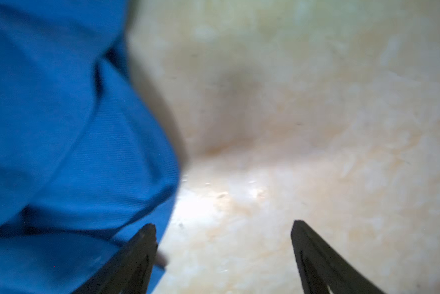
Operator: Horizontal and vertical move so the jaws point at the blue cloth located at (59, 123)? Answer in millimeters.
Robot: 116 to the left, then 44 up
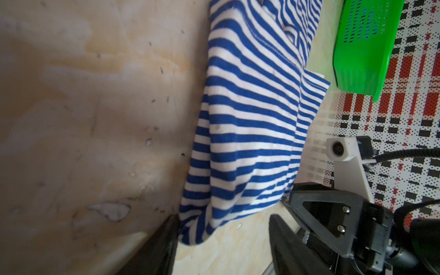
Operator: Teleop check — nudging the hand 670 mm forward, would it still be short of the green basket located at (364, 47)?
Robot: no
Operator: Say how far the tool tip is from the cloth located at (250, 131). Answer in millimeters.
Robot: 56
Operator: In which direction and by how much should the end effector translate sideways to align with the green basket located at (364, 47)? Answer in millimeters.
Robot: 306 to the right
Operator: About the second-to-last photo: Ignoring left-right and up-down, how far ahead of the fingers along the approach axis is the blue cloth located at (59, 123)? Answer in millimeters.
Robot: 51
